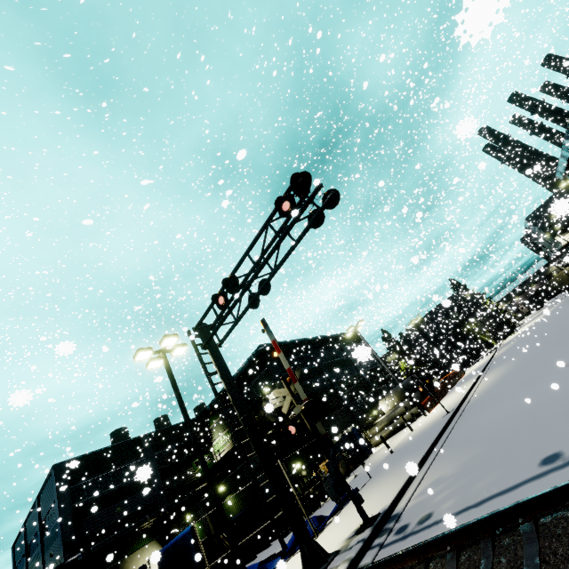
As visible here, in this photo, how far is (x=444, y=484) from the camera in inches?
329

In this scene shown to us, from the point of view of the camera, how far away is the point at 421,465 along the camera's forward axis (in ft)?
37.7

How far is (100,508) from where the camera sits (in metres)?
27.2

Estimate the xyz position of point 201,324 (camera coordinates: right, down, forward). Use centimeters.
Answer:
(-356, 169, 1217)

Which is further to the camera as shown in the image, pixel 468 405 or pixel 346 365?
pixel 346 365

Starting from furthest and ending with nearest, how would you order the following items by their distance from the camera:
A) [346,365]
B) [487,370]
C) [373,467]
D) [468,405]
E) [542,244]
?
[542,244], [346,365], [487,370], [373,467], [468,405]

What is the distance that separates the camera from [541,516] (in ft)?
14.1

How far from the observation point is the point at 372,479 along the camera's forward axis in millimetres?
14680

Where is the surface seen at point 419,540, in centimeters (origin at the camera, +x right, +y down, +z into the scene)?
(301, 574, 636)

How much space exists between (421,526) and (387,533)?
1330mm

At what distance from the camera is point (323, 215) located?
9609 millimetres

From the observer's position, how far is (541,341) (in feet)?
70.3

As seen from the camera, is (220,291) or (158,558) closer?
(158,558)

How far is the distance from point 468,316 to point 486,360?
83.2 feet

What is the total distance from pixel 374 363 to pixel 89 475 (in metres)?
39.5

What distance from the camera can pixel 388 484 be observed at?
11.5 metres

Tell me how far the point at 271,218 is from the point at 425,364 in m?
65.6

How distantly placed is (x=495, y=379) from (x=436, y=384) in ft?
51.2

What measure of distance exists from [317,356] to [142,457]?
23507mm

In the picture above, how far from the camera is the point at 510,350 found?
100 feet

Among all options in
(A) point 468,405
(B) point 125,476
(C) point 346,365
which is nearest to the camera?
(A) point 468,405

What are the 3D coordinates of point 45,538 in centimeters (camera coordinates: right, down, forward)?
(-2373, 2523, 2828)

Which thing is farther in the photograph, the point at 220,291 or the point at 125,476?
the point at 125,476
